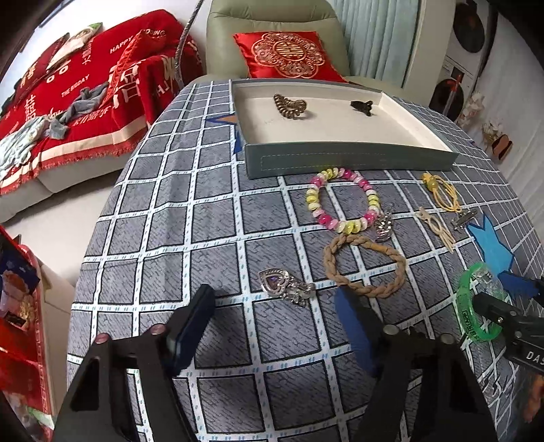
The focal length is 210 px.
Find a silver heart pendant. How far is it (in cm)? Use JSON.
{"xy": [284, 286], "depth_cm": 12.4}
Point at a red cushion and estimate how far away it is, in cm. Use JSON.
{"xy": [289, 56], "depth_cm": 63.6}
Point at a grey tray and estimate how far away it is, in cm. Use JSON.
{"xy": [350, 158], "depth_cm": 17.8}
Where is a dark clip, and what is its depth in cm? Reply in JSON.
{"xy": [362, 107], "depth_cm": 27.8}
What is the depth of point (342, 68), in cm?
85.4
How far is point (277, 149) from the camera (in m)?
0.157
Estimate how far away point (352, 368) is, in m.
0.097
